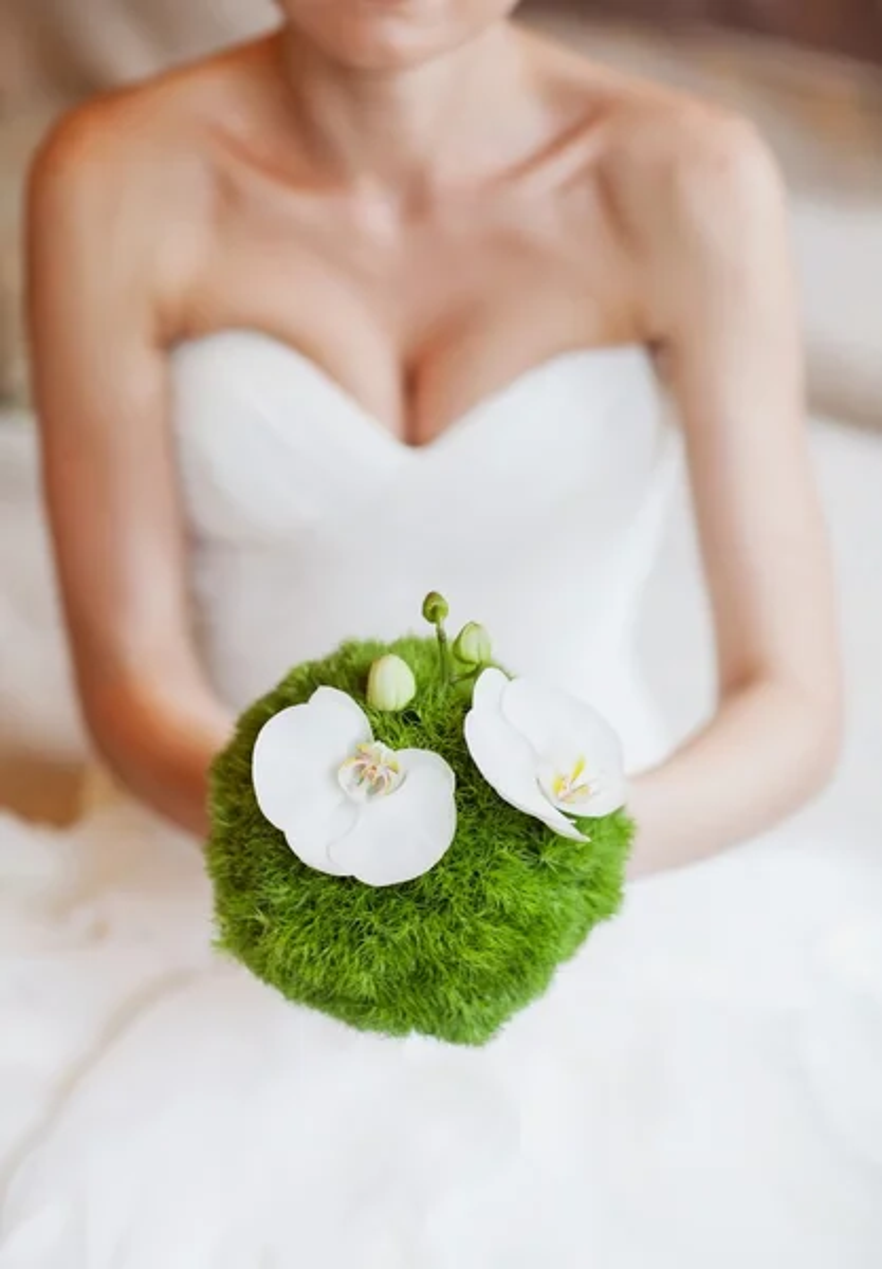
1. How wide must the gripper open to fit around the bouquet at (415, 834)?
0.185 m
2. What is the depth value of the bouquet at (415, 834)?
0.960 m
